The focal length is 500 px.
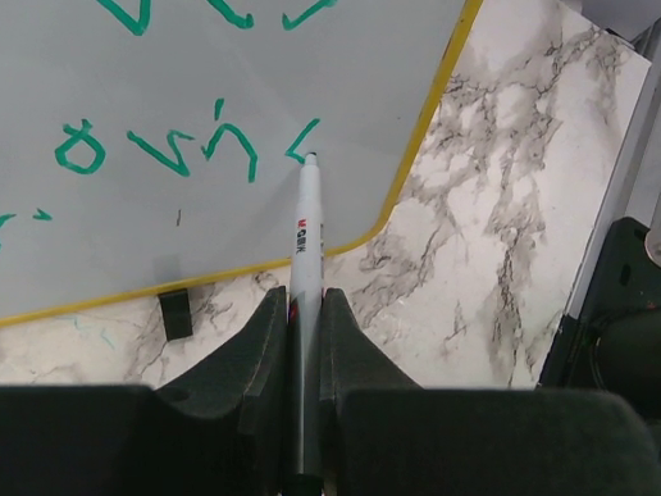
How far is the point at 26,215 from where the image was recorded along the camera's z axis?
17.7 centimetres

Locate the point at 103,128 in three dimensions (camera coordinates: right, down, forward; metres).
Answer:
(-0.072, -0.038, 0.158)

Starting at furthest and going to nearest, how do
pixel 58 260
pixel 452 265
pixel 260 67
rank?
pixel 452 265 → pixel 58 260 → pixel 260 67

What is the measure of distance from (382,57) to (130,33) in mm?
82

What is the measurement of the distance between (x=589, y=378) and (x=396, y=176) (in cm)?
18.0

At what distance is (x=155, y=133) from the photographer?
0.17m

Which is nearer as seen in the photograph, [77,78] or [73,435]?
[73,435]

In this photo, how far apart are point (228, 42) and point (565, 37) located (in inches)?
13.59

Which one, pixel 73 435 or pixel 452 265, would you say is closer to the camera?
pixel 73 435

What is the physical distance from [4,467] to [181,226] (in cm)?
18.7

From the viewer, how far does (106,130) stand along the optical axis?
159mm

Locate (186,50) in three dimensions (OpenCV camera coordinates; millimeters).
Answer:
(-42, -58, 145)

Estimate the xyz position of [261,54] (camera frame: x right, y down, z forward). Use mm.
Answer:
(-21, -61, 155)

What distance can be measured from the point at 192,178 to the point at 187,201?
0.53 inches

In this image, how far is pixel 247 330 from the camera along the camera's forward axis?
0.360 feet

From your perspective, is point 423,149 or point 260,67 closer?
point 260,67

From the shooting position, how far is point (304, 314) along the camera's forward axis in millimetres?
132

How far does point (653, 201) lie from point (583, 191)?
0.203 ft

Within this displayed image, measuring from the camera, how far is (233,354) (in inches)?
3.75

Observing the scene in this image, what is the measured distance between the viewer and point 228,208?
21.3cm

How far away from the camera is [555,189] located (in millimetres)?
349

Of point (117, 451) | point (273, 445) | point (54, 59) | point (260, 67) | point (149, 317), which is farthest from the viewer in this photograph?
point (149, 317)

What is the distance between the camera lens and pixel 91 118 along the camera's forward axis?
0.503 ft
